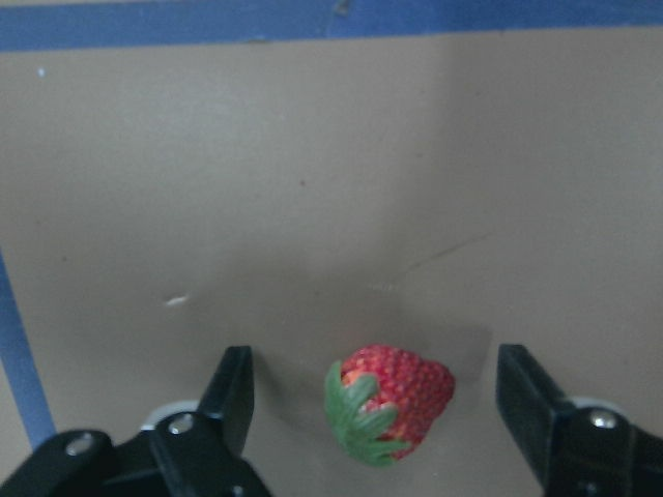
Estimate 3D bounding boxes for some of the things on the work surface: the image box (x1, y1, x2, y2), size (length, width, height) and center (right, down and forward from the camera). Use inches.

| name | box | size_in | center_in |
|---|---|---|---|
| red toy strawberry | [325, 345, 455, 466] | [1.4, 1.1, 0.8] | [0.6, 1.7, 5.5] |

